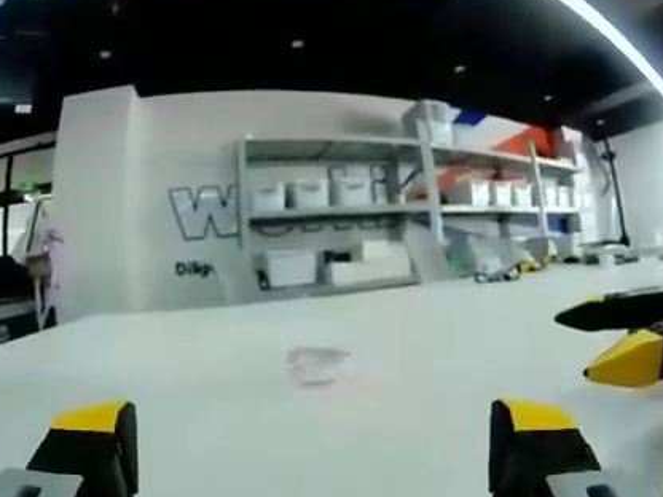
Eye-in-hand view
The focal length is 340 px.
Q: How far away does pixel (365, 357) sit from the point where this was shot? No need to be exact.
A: Its depth is about 0.44 meters.
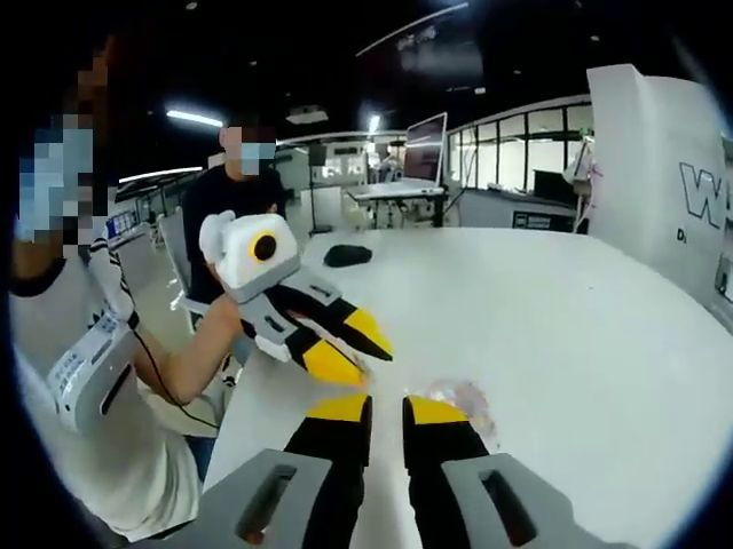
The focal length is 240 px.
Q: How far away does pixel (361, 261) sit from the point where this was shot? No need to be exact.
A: Its depth is about 0.50 meters.
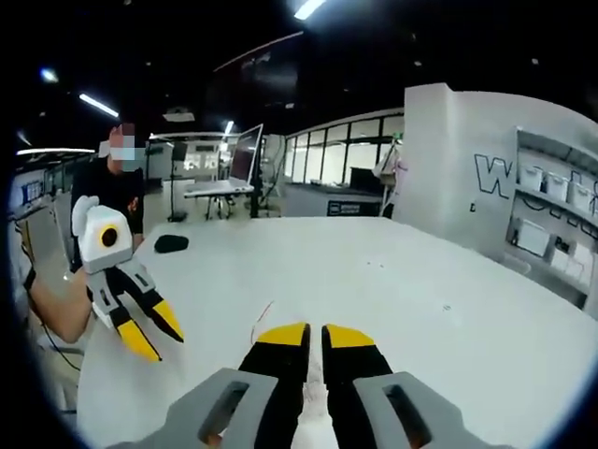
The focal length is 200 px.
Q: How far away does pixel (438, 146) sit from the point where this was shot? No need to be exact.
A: Its depth is about 2.12 meters.
